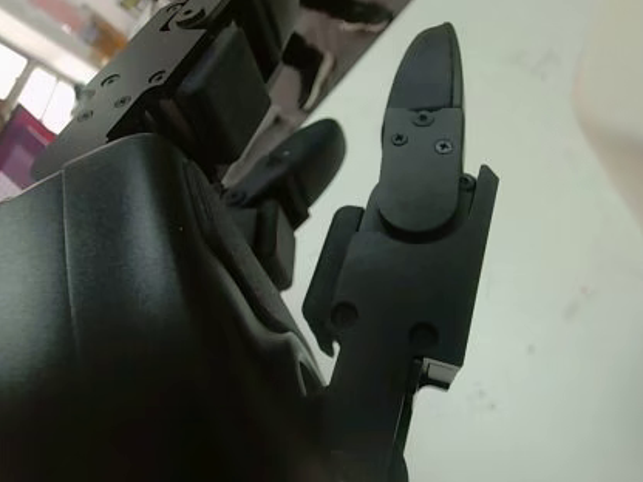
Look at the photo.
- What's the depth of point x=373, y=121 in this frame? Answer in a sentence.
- I'd estimate 17.6 in.
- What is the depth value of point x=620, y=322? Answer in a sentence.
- Point x=620, y=322 sits about 9.2 in away.
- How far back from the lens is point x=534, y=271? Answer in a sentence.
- That's 11.0 in.
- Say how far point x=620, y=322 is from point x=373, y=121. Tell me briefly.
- Looks like 11.3 in.
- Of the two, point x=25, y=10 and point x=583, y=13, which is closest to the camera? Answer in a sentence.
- Point x=583, y=13 is in front.
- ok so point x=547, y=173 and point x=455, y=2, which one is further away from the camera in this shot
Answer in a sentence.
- I'd go with point x=455, y=2.
